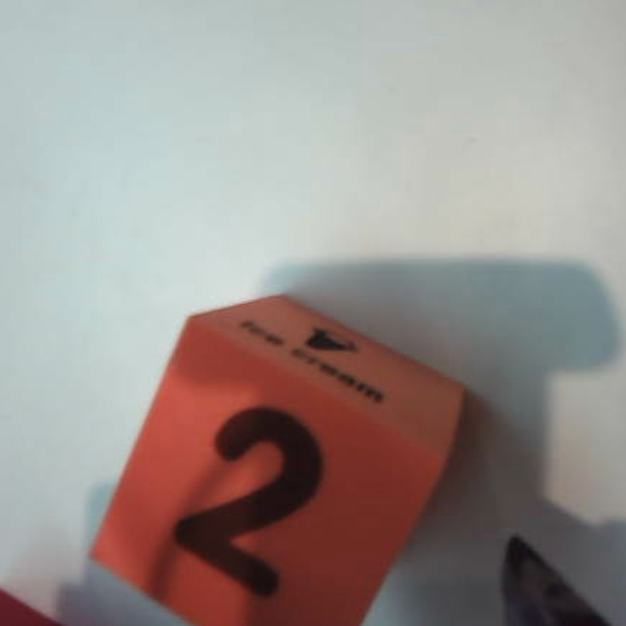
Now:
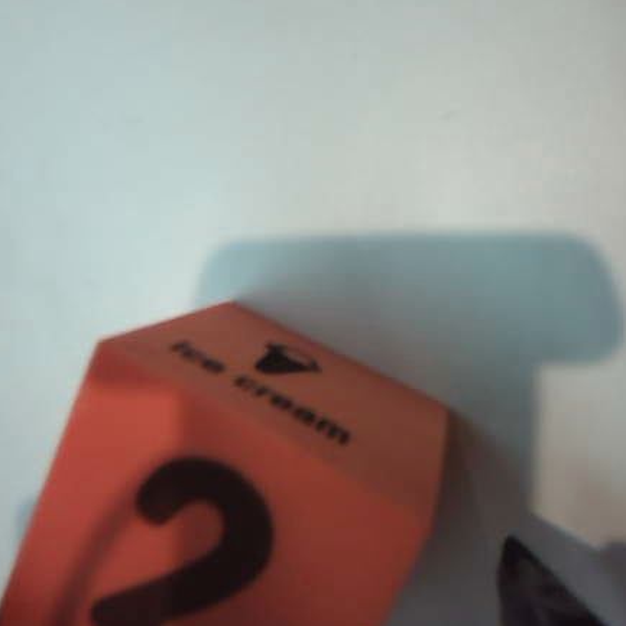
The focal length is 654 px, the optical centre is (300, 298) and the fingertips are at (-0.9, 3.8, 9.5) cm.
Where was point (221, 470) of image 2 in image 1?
[282, 416]
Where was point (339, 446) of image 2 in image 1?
[374, 403]
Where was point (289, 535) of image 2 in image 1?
[335, 467]
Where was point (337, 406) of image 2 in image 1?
[372, 376]
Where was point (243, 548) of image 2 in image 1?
[298, 477]
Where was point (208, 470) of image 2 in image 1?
[273, 417]
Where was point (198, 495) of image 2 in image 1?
[264, 436]
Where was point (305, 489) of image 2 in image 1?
[349, 432]
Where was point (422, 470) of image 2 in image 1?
[442, 427]
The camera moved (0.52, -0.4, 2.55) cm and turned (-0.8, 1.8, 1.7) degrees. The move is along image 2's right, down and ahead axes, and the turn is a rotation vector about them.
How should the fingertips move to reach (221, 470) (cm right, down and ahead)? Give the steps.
Match in image 1: (282, 416)
Lens distortion: small
Corrected for the turn = (282, 416) rotated by (0.8, -1.8, -1.7) degrees = (265, 408)
Disparity in y = 408 - 470 = -62 px
Pixels from centre = 408 - 298 = 110 px
Depth = (focal length · move down - pixels from centre · move ahead) / disparity = (654 · (-0.4) - 110 · 2.55) / (-62) = (-261.6 - 280.5) / (-62) = -542.1 / (-62) = 8.7 cm
Right of the camera = (x - centre x) · depth / focal length = (221 - 300) · 8.7 / 654 = -1.1 cm
Down from the camera = (y - centre y) · depth / focal length = (470 - 298) · 8.7 / 654 = 2.3 cm
Offset = (right, down, depth) - fingertips = (-1.1, 2.3, 8.7) - (-0.9, 3.8, 9.5) = (-0.2, -1.5, -0.8) cm
Between the fingers? maybe
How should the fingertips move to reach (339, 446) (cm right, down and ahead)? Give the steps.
Match in image 1: (374, 403)
Lens distortion: small
Corrected for the turn = (374, 403) rotated by (0.8, -1.8, -1.7) degrees = (356, 391)
Disparity in y = 391 - 446 = -55 px
Pixels from centre = 391 - 298 = 93 px
Depth = (focal length · move down - pixels from centre · move ahead) / disparity = (654 · (-0.4) - 93 · 2.55) / (-55) = (-261.6 - 237.15) / (-55) = -498.75 / (-55) = 9.1 cm
Right of the camera = (x - centre x) · depth / focal length = (339 - 300) · 9.1 / 654 = 0.5 cm
Down from the camera = (y - centre y) · depth / focal length = (446 - 298) · 9.1 / 654 = 2.1 cm
Offset = (right, down, depth) - fingertips = (0.5, 2.1, 9.1) - (-0.9, 3.8, 9.5) = (1.4, -1.7, -0.4) cm
Between the fingers? maybe
